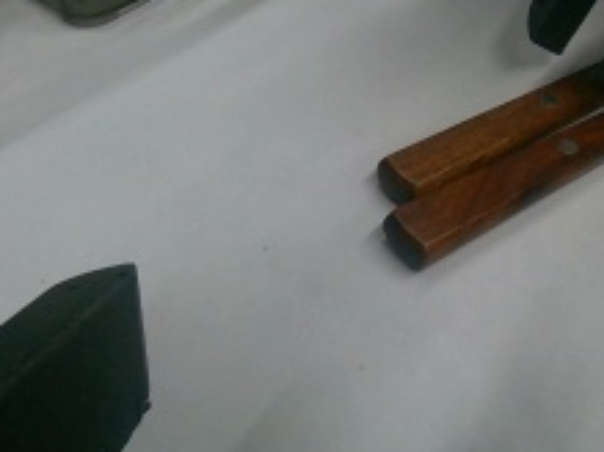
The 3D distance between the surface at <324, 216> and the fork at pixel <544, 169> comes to 0.07 meters.
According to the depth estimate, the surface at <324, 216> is 0.16 meters from the camera.
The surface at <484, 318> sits 0.15 meters from the camera.
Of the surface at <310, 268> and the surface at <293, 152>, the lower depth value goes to the surface at <310, 268>.
